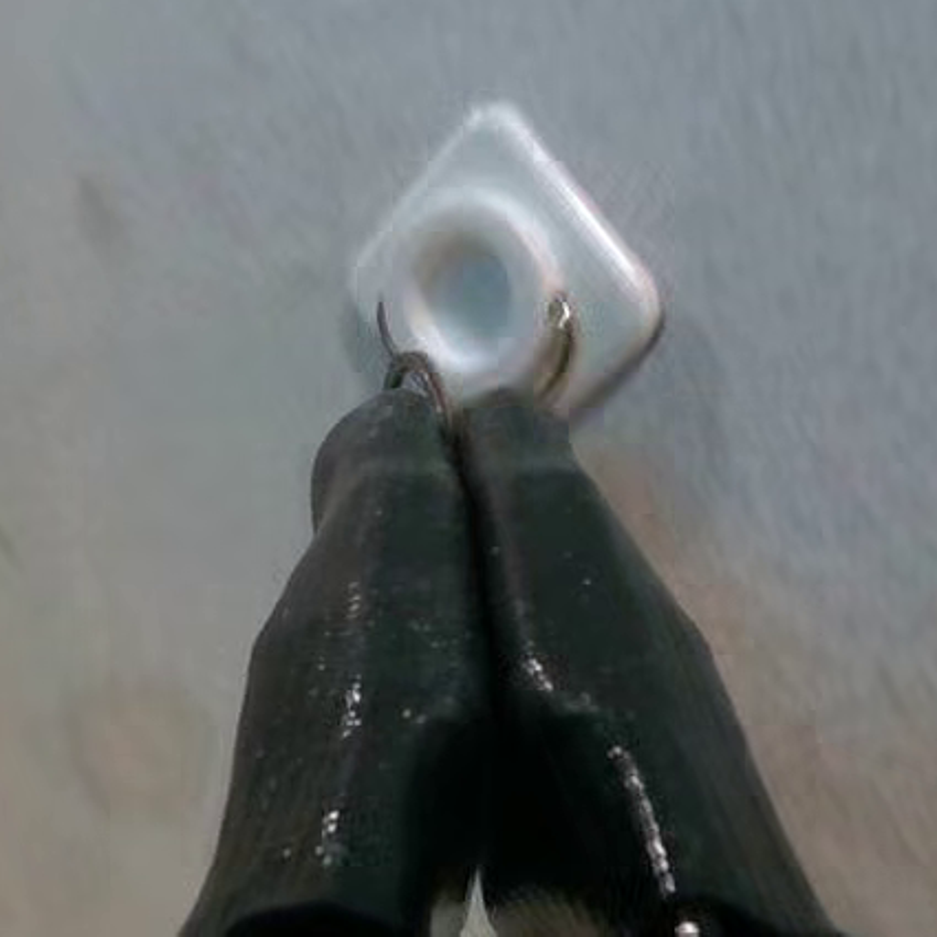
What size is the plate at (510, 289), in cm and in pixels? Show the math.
Real span ≈ 3.3 cm
Opposite edges: (440, 375), (587, 196)
Span in pixels = sqrt((587 - 440)^2 + (375 - 196)^2) = 232 px
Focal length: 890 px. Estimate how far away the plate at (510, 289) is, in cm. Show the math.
Depth = focal length * real span / span in pixels = 890 * 3.3 / 232 = 12.7 cm
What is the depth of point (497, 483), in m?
0.088
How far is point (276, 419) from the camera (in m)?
0.169
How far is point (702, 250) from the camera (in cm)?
11.0
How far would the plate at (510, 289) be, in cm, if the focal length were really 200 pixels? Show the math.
Depth = focal length * real span / span in pixels = 200 * 3.3 / 232 = 2.8 cm
